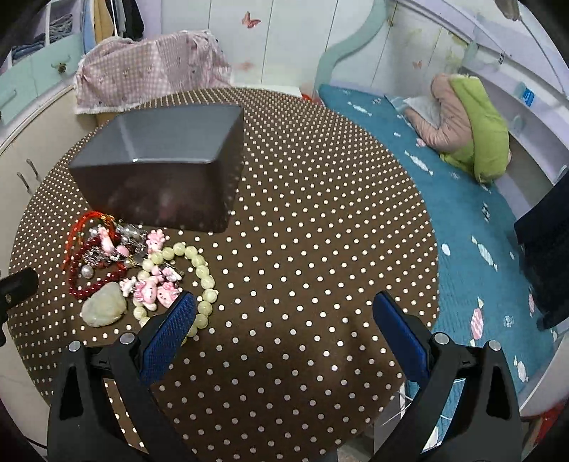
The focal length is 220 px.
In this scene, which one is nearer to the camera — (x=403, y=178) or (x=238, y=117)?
(x=238, y=117)

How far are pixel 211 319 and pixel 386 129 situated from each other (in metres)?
1.19

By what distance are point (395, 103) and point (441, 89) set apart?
1.430ft

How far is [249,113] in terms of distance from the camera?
0.30m

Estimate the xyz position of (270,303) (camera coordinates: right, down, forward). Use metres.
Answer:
(-0.009, 0.048, 0.142)

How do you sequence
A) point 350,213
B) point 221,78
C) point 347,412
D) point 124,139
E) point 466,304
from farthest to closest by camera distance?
point 221,78 > point 466,304 > point 350,213 > point 124,139 > point 347,412

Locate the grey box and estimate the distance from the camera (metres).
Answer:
(167, 142), 0.127 metres

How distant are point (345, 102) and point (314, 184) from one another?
47.37 inches

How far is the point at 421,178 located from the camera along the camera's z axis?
0.76 metres

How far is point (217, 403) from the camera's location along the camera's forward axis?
0.10 m

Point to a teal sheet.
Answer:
[444, 213]

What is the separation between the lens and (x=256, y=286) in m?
0.15

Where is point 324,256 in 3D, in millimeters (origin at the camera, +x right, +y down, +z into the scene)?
(32, 19, 169)

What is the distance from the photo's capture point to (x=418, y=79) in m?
1.14

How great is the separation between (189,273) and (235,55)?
1.55 meters

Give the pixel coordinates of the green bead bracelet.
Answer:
[205, 277]

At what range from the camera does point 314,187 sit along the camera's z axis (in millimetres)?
214

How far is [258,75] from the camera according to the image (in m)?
1.24

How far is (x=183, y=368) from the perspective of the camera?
10.7 centimetres

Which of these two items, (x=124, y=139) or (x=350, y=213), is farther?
(x=350, y=213)
